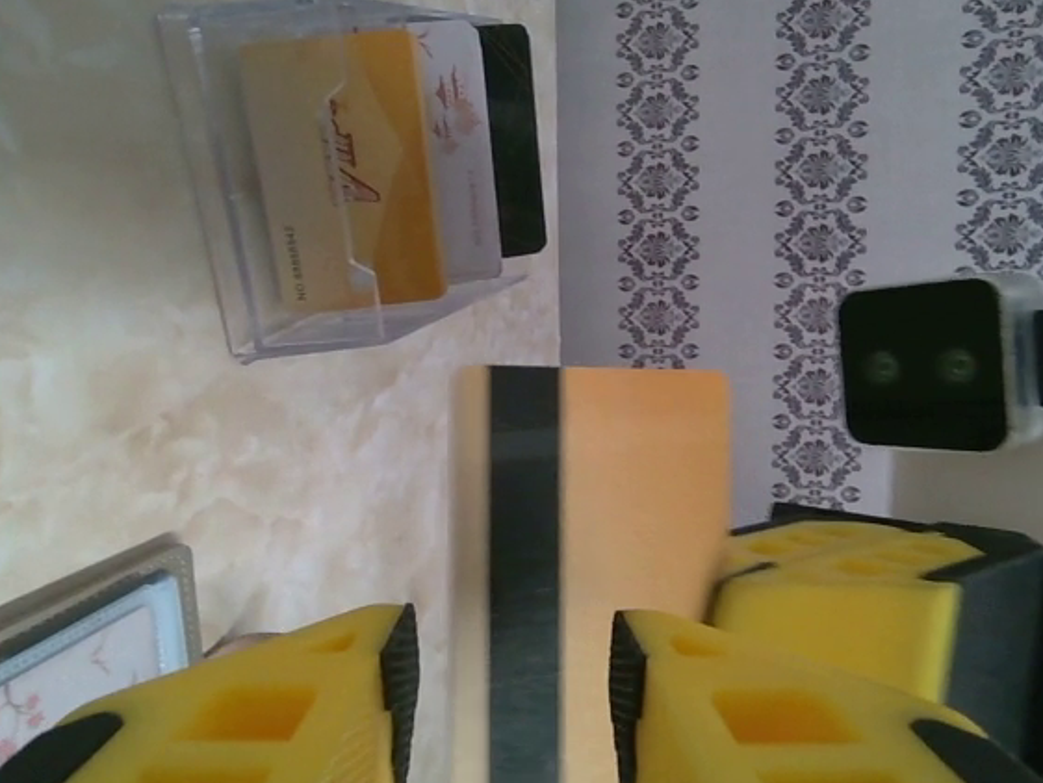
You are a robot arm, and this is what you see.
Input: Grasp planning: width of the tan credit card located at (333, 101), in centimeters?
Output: Close to 5.4 centimeters.
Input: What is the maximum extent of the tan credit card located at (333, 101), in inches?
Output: Roughly 3.3 inches.
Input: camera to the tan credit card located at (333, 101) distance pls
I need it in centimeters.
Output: It's about 22.7 centimeters away.
